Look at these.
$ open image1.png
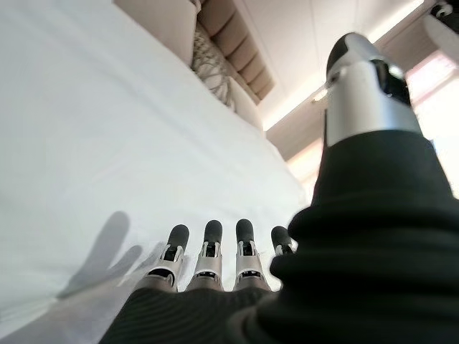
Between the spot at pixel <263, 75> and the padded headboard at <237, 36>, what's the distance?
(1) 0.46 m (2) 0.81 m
(1) 0.46 m
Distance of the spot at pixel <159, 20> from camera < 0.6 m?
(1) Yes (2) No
(2) No
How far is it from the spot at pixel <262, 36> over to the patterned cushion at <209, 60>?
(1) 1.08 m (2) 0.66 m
(2) 0.66 m
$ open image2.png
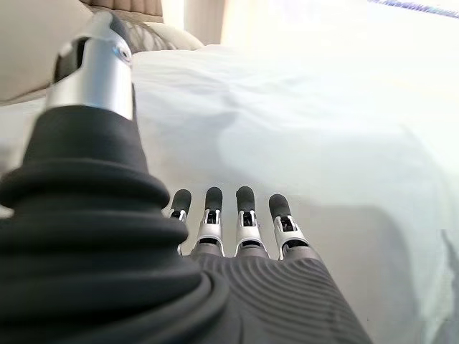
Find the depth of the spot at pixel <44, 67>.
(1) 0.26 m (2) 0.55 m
(2) 0.55 m
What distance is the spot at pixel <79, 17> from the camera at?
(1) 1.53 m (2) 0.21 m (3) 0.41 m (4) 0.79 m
(4) 0.79 m
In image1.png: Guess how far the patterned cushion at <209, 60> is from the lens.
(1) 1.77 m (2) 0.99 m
(2) 0.99 m
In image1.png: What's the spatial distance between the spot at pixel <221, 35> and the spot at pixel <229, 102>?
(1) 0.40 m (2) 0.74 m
(1) 0.40 m
